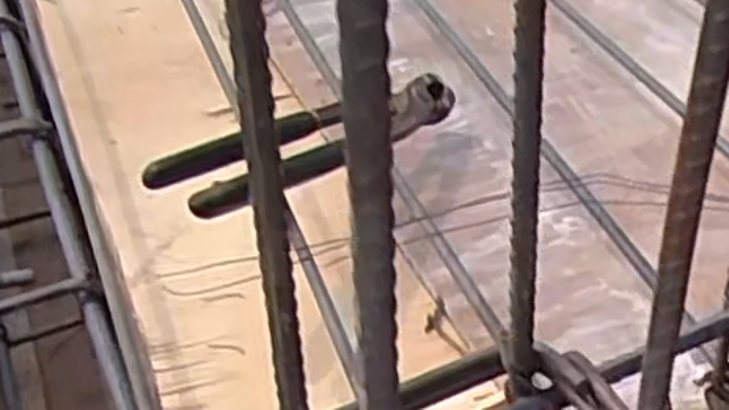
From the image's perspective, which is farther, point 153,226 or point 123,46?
point 123,46

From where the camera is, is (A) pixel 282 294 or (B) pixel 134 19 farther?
(B) pixel 134 19

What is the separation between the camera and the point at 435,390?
33.0cm

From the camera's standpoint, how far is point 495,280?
1.625 ft

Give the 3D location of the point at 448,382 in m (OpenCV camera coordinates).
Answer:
(0.027, 0.058, 0.331)

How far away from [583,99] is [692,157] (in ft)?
1.43

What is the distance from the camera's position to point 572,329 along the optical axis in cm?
46.9

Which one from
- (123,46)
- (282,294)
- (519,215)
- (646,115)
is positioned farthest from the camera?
(123,46)

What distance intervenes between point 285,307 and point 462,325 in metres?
0.22

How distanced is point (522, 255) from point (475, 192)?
0.841 feet

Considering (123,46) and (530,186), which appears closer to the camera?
(530,186)

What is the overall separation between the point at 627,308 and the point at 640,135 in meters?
0.16

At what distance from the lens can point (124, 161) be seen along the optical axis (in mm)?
609

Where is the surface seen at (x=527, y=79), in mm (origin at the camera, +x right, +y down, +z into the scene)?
(43, -34, 270)

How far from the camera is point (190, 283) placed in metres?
0.51

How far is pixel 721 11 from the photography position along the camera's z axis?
0.19 meters

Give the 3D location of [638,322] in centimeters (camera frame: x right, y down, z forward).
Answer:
(12.9, 5.5, 46.9)

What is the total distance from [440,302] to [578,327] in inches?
2.66

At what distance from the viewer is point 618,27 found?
0.74m

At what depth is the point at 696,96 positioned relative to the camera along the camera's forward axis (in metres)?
0.20

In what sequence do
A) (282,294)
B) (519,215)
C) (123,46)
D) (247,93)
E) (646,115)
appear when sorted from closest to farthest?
1. (247,93)
2. (282,294)
3. (519,215)
4. (646,115)
5. (123,46)

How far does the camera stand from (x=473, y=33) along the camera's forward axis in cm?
71.4

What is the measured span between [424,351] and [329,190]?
11.3 cm
